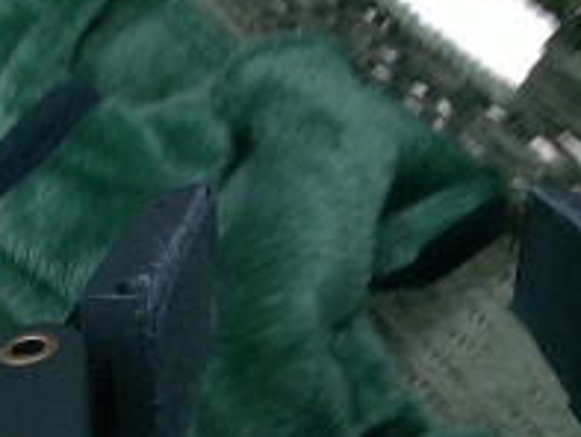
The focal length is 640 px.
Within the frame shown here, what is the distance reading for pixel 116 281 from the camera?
0.075 meters

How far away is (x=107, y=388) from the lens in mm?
72

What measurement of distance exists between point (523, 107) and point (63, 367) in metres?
0.119

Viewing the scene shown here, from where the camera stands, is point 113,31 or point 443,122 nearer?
point 443,122

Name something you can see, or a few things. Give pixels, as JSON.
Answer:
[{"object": "cloth", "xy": [278, 222]}]

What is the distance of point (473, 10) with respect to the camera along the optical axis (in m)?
0.240

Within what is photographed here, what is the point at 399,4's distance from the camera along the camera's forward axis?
16.4 cm

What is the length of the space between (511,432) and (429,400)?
0.084ft

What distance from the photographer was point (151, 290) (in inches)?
2.88

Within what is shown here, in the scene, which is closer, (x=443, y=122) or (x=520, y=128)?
(x=520, y=128)

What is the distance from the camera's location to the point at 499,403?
0.190 metres

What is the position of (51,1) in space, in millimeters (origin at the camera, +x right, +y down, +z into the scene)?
(-79, -71, 210)

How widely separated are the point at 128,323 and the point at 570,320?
0.058 metres

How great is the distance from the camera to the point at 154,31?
0.227 m

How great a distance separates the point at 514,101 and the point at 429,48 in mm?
28

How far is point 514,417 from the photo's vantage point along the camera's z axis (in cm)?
18.9

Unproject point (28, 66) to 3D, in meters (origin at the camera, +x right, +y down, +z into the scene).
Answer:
(-0.082, -0.048, 0.201)

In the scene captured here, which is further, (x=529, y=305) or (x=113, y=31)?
(x=113, y=31)
